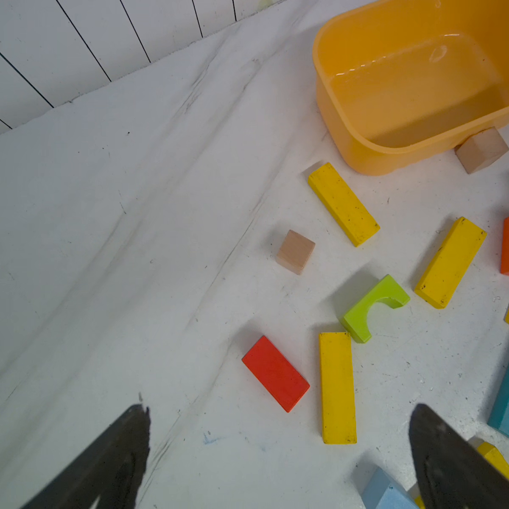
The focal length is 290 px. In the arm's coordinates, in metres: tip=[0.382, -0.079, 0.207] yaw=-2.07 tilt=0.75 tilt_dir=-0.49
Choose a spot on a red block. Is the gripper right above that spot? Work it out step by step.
Red block: pixel (287, 386)
Where the gripper would land: (272, 370)
Error right in the image: about 0.013 m
Error up in the image: about -0.013 m
Image right, in the arm's axes = (cos(yaw), sin(yaw)) = (cos(-2.07), sin(-2.07)) = (-0.479, -0.878)
Image up, in the arm's axes = (-sin(yaw), cos(yaw)) = (0.878, -0.479)
Move = error right * image right + error up * image up = 0.013 * (-0.479, -0.878) + (-0.013) * (0.878, -0.479) = (-0.018, -0.005) m
New position = tip + move = (0.382, -0.079) + (-0.018, -0.005) = (0.364, -0.084) m
Distance to move = sqrt((-0.018)^2 + (-0.005)^2) = 0.019 m
Lined up (within 0.02 m)? 0.019 < 0.02, so yes
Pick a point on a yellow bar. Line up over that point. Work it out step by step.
Yellow bar: pixel (335, 342)
Where the gripper would land: (272, 370)
Error right in the image: about 0.060 m
Error up in the image: about 0.022 m
Image right, in the arm's axes = (cos(yaw), sin(yaw)) = (cos(-2.07), sin(-2.07)) = (-0.479, -0.878)
Image up, in the arm's axes = (-sin(yaw), cos(yaw)) = (0.878, -0.479)
Move = error right * image right + error up * image up = 0.060 * (-0.479, -0.878) + 0.022 * (0.878, -0.479) = (-0.009, -0.063) m
New position = tip + move = (0.382, -0.079) + (-0.009, -0.063) = (0.373, -0.142) m
Distance to move = sqrt((-0.009)^2 + (-0.063)^2) = 0.064 m
Already lined up (within 0.02 m)? 0.064 >= 0.02, so no
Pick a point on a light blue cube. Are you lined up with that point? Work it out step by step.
Light blue cube: pixel (386, 492)
Where the gripper would land: (272, 370)
Error right in the image: about 0.091 m
Error up in the image: about -0.088 m
Image right, in the arm's axes = (cos(yaw), sin(yaw)) = (cos(-2.07), sin(-2.07)) = (-0.479, -0.878)
Image up, in the arm's axes = (-sin(yaw), cos(yaw)) = (0.878, -0.479)
Move = error right * image right + error up * image up = 0.091 * (-0.479, -0.878) + (-0.088) * (0.878, -0.479) = (-0.121, -0.038) m
New position = tip + move = (0.382, -0.079) + (-0.121, -0.038) = (0.261, -0.117) m
Distance to move = sqrt((-0.121)^2 + (-0.038)^2) = 0.127 m
Lined up (within 0.02 m)? 0.127 >= 0.02, so no
